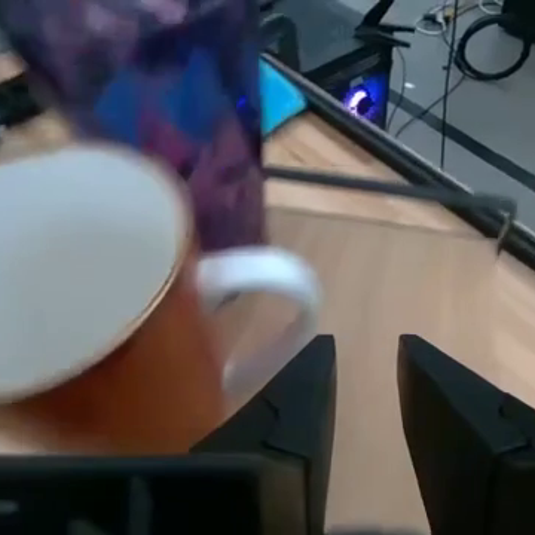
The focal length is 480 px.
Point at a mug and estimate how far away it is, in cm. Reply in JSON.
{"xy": [42, 290], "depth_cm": 12.7}
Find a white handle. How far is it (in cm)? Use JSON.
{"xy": [240, 269], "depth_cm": 15.7}
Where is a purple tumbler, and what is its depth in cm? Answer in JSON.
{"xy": [144, 64], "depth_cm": 14.5}
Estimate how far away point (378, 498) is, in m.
0.205
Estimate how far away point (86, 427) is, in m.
0.128
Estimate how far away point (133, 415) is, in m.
0.134
